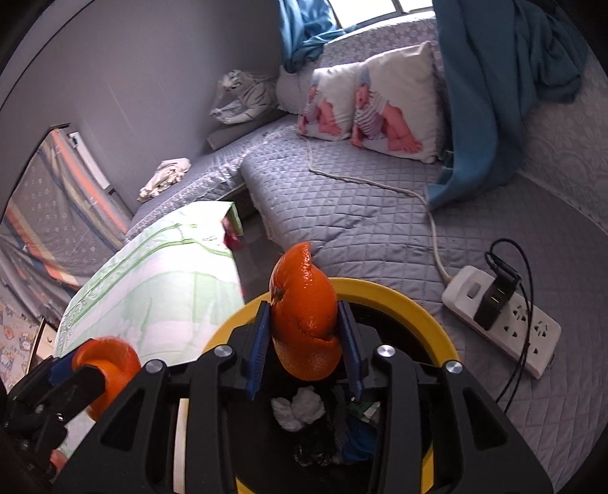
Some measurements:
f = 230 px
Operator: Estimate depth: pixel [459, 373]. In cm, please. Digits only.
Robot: 6.1
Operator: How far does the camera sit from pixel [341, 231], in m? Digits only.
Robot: 0.490
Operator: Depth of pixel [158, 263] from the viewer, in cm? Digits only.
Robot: 41.0
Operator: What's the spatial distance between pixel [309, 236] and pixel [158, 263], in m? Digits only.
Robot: 0.332
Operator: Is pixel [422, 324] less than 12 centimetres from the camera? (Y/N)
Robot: N
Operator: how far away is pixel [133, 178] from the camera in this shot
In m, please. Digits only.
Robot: 1.807
